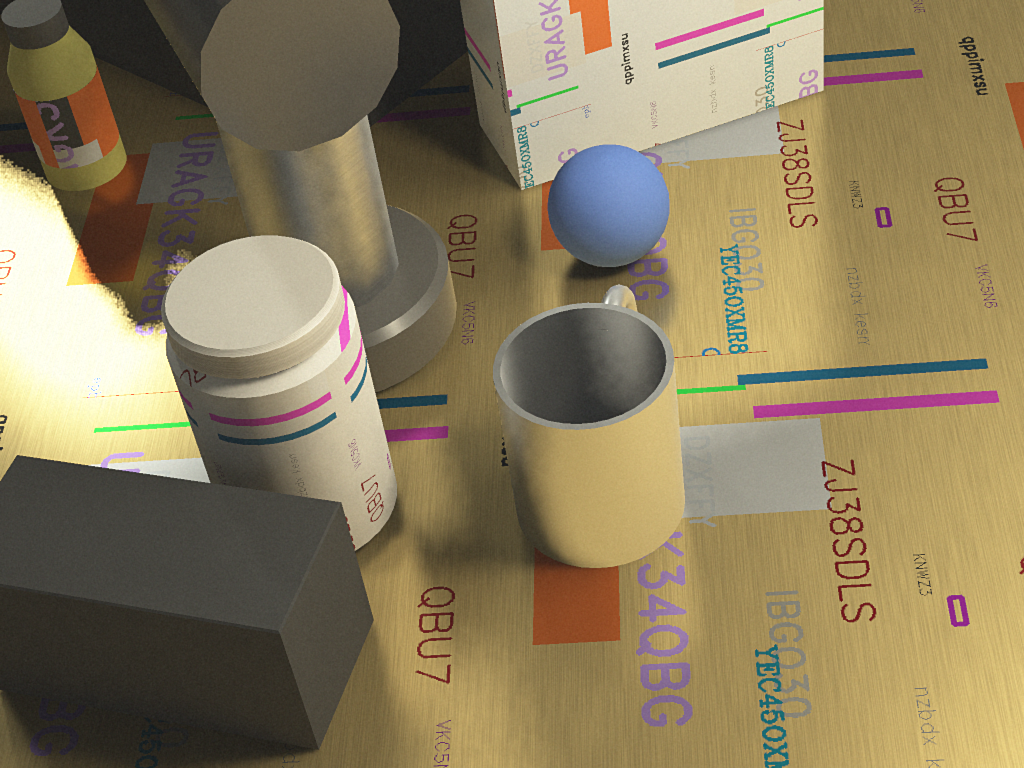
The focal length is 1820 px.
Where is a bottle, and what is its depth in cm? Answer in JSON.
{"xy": [61, 97], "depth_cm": 91.0}
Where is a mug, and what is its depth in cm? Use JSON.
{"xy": [600, 466], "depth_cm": 68.6}
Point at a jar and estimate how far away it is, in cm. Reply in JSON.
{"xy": [279, 377], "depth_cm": 67.1}
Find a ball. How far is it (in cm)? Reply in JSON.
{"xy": [608, 205], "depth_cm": 81.7}
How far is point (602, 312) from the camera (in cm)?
72.0
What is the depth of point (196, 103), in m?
0.99
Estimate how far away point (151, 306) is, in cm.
87.7
